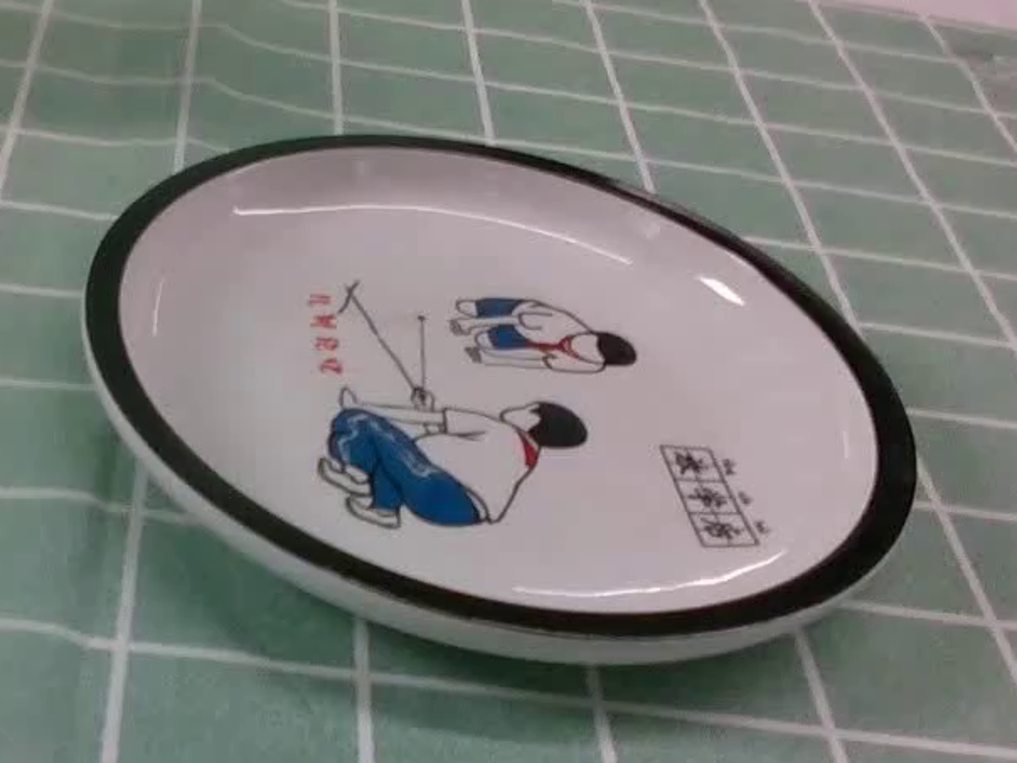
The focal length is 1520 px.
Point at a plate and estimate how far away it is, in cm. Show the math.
Position in the image: (499, 400)
Opposite edges: (88, 284), (906, 518)
Apparent size = √((906 - 88)² + (518 - 284)²) = 851 px
True size ≈ 18.8 cm
Depth = focal length · true size / apparent size = 1520 · 18.8 / 851 = 33.6 cm
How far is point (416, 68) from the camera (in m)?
0.51
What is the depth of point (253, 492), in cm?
32.7
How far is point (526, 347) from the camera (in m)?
0.39
